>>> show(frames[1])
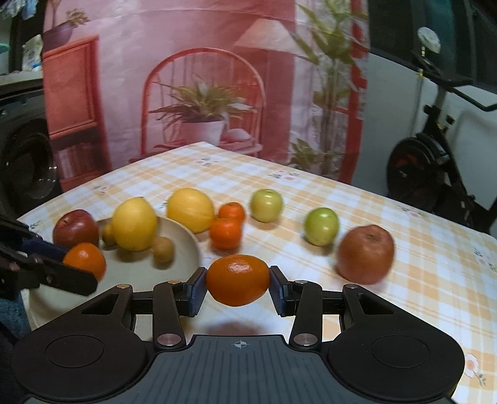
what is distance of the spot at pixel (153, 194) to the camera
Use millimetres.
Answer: 391
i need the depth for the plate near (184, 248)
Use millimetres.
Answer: 247
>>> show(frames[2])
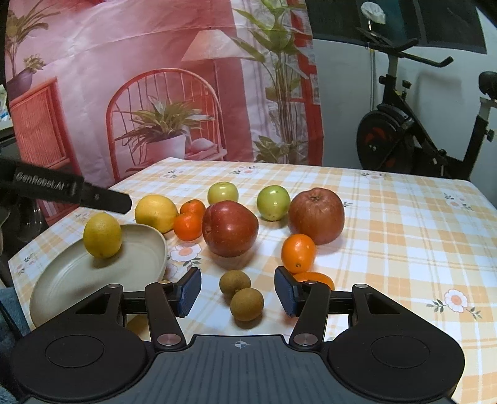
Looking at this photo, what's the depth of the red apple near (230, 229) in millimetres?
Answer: 231
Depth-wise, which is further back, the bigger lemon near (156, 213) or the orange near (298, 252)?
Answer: bigger lemon
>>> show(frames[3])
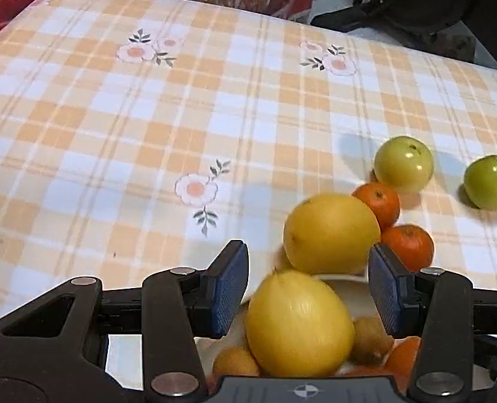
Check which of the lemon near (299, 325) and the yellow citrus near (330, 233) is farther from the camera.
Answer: yellow citrus
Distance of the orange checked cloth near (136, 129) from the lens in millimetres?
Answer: 355
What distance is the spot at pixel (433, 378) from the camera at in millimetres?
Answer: 62
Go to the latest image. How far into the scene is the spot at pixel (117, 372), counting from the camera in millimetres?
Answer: 237
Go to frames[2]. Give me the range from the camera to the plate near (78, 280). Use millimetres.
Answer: 242
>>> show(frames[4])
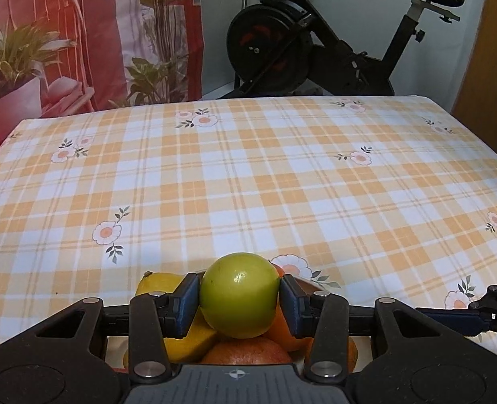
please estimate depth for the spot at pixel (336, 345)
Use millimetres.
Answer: 69
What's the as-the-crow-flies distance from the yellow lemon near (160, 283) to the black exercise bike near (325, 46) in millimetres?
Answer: 1276
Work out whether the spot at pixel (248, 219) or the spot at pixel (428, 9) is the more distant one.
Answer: spot at pixel (428, 9)
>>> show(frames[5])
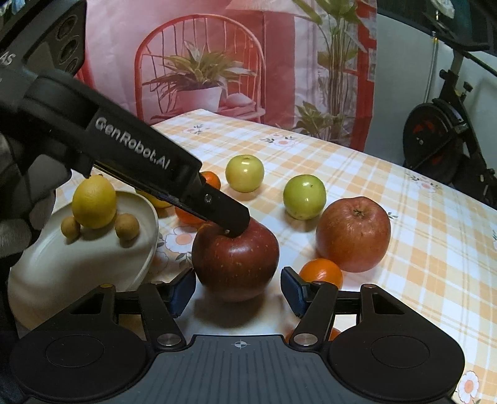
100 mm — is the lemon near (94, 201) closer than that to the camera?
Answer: no
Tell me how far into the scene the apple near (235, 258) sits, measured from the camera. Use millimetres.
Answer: 118
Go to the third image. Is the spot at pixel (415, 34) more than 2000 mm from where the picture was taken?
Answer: no
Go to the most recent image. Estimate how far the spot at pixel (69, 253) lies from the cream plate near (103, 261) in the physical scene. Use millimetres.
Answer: 56
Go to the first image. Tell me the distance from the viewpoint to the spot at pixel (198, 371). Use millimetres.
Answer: 43
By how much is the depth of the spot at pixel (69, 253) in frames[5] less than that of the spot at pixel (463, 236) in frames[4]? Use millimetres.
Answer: 74
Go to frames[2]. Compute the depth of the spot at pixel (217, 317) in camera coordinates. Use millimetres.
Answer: 191
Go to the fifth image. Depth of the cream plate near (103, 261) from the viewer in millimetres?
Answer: 207
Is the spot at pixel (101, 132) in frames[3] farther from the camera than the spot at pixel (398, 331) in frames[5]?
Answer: yes
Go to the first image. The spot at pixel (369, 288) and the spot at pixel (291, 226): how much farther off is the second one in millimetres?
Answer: 101
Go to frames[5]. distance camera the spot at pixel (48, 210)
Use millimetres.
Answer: 105
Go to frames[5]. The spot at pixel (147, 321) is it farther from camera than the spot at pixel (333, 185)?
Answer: no
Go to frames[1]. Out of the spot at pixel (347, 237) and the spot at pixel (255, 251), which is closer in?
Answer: spot at pixel (347, 237)
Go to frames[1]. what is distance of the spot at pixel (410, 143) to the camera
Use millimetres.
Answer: 1001
